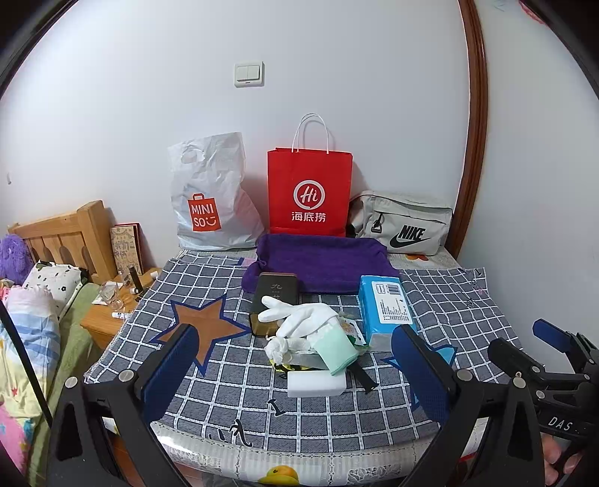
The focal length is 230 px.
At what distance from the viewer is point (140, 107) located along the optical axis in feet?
1.75

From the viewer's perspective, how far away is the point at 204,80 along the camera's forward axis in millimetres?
516

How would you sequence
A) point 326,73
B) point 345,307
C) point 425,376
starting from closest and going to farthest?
point 425,376, point 345,307, point 326,73

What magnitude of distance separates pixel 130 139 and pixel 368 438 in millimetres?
1047

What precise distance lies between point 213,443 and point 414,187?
882 millimetres

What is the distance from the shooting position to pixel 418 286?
53.0 cm

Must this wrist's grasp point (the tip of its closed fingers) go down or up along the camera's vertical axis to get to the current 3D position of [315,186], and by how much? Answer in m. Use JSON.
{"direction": "up", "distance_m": 0.234}

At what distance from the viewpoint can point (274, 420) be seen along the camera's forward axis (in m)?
0.27

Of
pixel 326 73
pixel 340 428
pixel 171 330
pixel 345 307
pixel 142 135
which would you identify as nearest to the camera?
pixel 340 428

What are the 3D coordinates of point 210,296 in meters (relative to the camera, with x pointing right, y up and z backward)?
(-0.191, -0.080, -0.486)

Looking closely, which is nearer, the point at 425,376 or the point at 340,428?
the point at 425,376

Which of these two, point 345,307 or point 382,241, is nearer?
point 345,307

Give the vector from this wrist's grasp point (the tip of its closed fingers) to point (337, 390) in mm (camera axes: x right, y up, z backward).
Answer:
(57, -142, -144)

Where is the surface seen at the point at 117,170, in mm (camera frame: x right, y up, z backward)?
(-695, 351, -644)

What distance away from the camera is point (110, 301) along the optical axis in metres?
0.62

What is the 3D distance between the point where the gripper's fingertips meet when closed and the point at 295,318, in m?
0.21

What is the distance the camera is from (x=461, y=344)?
36.9 cm

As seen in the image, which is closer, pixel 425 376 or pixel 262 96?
pixel 425 376

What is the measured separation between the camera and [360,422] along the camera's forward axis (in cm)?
26.3

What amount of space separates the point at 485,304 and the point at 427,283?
19.0 centimetres

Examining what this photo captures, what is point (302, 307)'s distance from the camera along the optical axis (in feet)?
1.12

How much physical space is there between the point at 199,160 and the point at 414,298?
0.60 m

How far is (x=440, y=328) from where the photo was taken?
398mm

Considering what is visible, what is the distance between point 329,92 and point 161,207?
0.70 m

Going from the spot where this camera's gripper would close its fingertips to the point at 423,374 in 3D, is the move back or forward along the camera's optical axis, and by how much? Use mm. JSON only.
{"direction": "back", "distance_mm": 57}

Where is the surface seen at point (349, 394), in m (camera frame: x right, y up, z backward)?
(0.083, -0.207, -0.305)

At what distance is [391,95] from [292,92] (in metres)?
0.31
